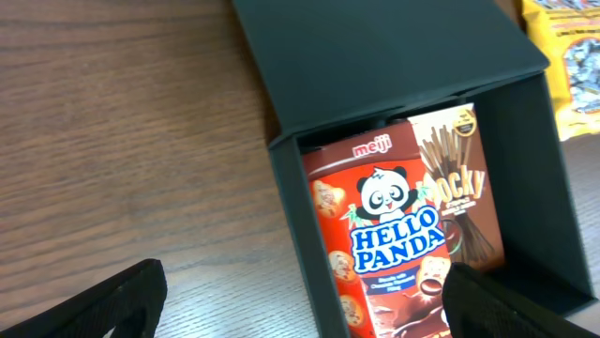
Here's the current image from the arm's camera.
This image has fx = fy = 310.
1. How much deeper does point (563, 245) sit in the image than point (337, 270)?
49 millimeters.
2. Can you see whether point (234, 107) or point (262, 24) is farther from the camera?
Point (234, 107).
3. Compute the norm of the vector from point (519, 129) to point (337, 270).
190 millimeters.
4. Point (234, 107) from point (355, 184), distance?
124 millimeters.
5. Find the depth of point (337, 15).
214 millimeters.
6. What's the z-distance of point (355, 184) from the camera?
175 millimeters.
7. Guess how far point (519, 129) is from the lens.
244 millimeters.
